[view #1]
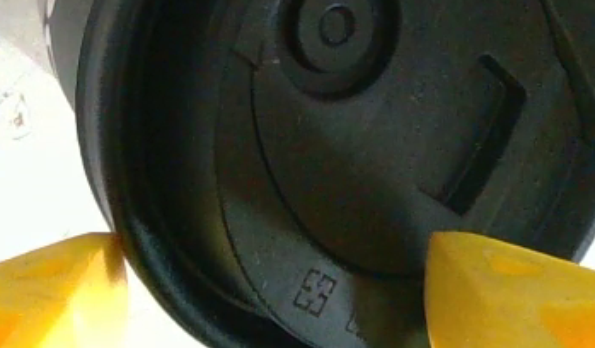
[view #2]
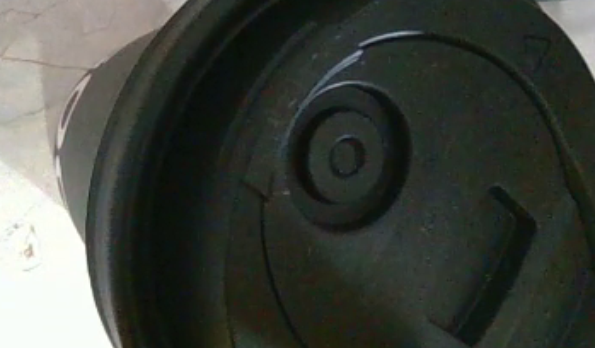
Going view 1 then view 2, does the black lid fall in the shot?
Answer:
Yes
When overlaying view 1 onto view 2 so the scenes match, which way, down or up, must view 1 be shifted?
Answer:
Down
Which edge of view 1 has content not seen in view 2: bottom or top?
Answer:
Bottom
